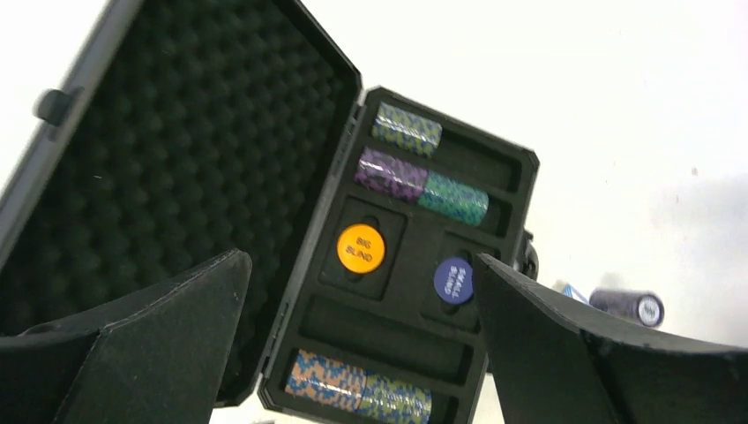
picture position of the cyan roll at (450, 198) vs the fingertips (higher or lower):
higher
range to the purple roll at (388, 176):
37.4 centimeters
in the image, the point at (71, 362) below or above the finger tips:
below
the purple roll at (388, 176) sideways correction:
right 1.9 centimeters
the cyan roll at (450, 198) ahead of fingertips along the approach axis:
17.5 centimeters
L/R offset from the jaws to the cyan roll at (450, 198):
right 8.1 centimeters
